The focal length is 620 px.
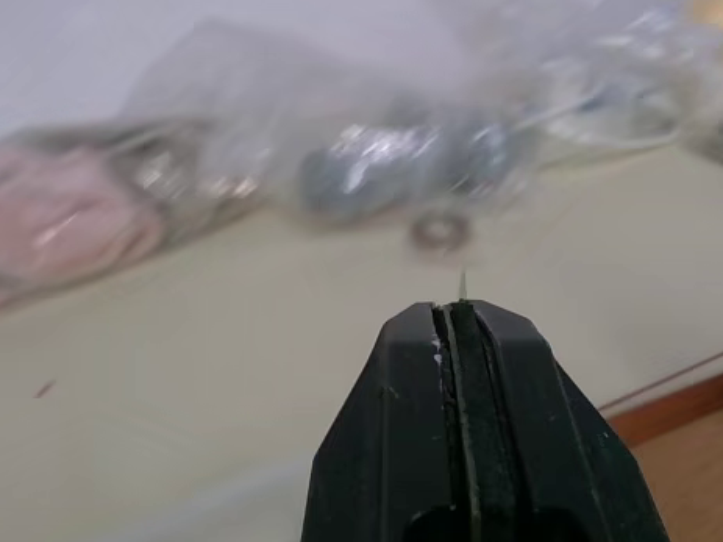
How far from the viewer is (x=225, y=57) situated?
446mm

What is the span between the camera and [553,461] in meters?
0.060

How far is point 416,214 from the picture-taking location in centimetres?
45.3

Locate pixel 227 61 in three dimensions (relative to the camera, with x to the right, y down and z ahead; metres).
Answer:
(-0.096, -0.149, 0.445)

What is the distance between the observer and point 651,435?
290 mm

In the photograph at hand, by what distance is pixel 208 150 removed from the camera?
0.411 m

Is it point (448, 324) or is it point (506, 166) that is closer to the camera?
point (448, 324)

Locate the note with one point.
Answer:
[459,281]

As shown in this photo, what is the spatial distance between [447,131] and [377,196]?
8.0cm

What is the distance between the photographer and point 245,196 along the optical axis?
422mm

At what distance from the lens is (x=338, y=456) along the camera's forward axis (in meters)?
0.064

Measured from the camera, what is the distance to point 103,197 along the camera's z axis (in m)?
0.389

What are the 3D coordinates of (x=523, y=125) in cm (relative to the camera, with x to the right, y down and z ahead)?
(13.0, -11.6, 48.6)

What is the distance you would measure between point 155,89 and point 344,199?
0.501 feet

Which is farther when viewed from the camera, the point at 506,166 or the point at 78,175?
the point at 506,166

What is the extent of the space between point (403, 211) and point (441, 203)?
0.103ft

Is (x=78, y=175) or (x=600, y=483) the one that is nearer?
(x=600, y=483)
